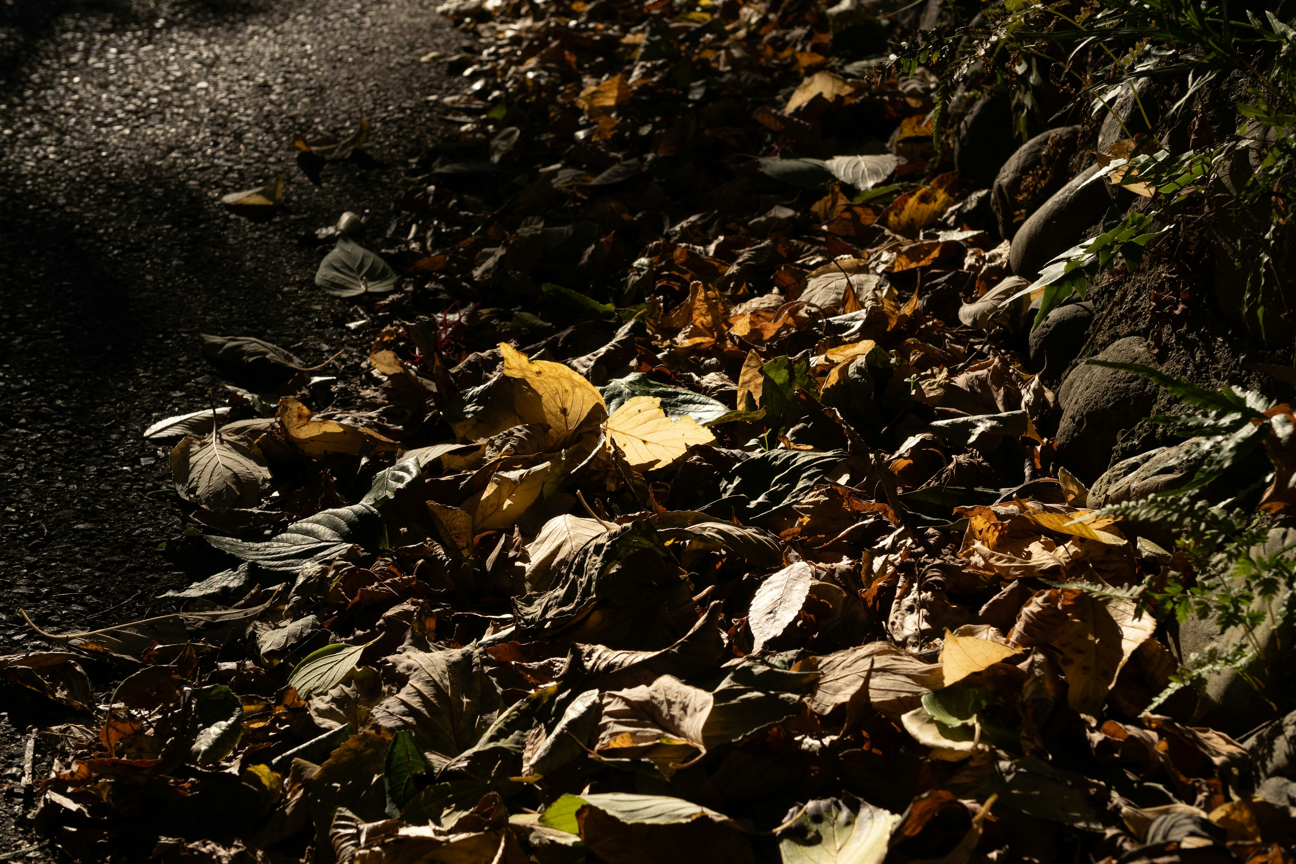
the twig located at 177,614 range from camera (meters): 1.047
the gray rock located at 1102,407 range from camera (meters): 0.999
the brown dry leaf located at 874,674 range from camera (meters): 0.839
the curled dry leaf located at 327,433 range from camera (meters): 1.197
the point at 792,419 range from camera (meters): 1.120
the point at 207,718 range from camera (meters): 0.927
